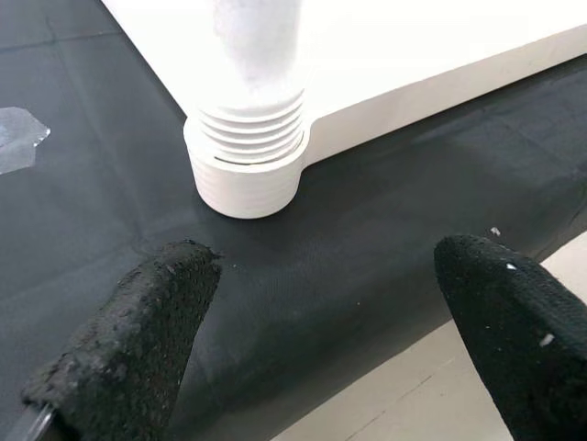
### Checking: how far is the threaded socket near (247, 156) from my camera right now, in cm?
approximately 16.1 cm

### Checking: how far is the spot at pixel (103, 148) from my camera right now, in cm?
approximately 21.5 cm

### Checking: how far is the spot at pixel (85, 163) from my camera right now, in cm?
approximately 20.7 cm

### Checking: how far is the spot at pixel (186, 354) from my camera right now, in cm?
approximately 8.3 cm

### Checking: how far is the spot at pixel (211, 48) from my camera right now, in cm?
approximately 13.3 cm

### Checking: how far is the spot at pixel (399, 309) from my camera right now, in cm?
approximately 19.6 cm

